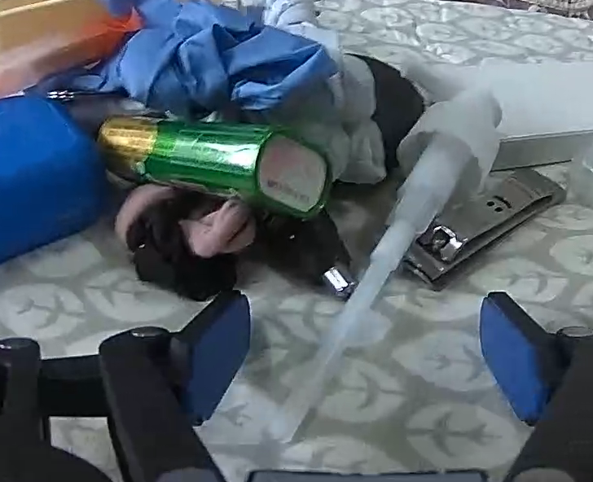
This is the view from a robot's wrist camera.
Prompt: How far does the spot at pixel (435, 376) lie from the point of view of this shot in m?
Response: 0.149 m

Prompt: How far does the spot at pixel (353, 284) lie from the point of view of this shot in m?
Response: 0.167 m

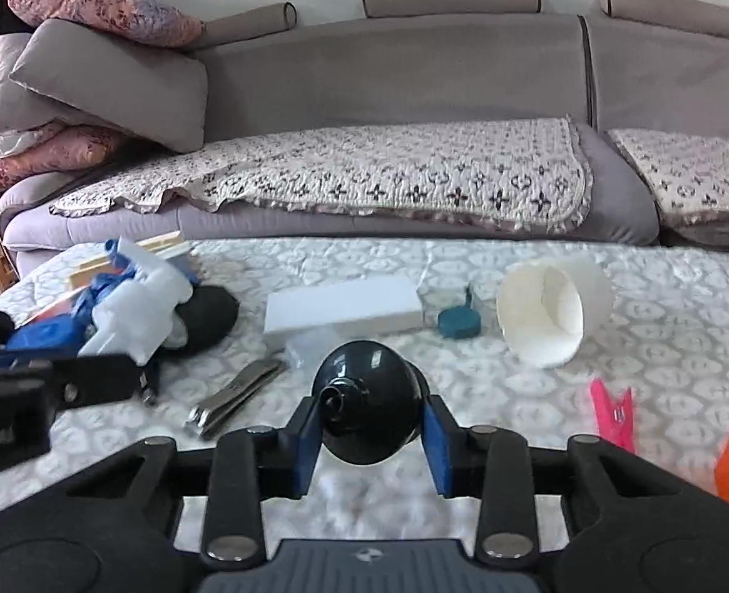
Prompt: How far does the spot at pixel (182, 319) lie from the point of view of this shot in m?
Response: 0.284 m

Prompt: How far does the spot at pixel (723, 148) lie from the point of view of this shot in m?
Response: 0.917 m

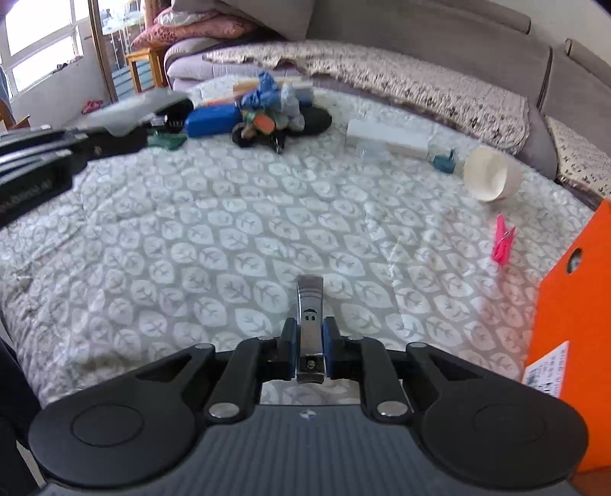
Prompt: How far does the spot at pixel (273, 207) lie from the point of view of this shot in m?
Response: 0.245 m

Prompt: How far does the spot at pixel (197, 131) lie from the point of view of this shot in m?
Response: 0.323 m

